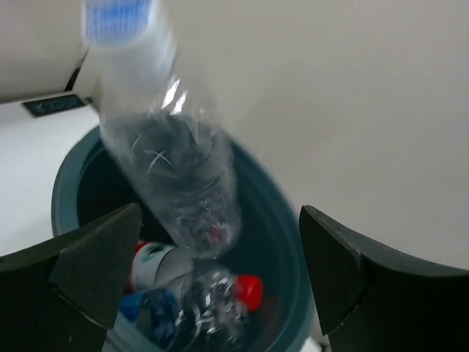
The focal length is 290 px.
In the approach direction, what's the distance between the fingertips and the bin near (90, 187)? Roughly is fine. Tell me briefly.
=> Estimated 6 centimeters.
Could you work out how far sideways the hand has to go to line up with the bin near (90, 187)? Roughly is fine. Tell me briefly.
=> Maybe 11 centimeters left.
